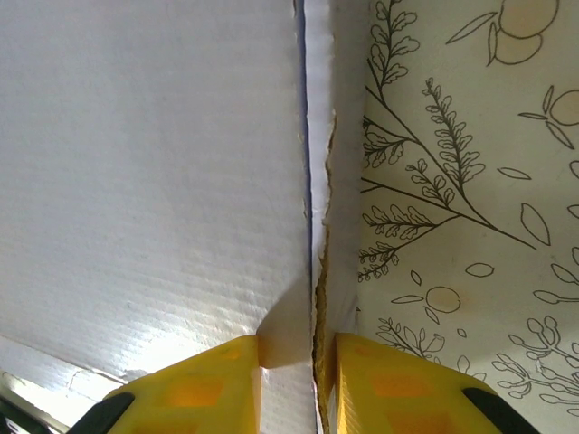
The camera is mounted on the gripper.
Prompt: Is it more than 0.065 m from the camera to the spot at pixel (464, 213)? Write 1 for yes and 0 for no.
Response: 1

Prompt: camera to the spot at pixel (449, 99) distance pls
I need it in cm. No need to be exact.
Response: Its depth is about 8 cm.

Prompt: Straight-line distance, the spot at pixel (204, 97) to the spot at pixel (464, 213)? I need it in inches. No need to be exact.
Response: It's about 3 in.

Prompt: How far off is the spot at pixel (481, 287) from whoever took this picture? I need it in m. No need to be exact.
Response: Maybe 0.09 m.

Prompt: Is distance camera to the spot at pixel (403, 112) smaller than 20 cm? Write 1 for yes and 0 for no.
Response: 1

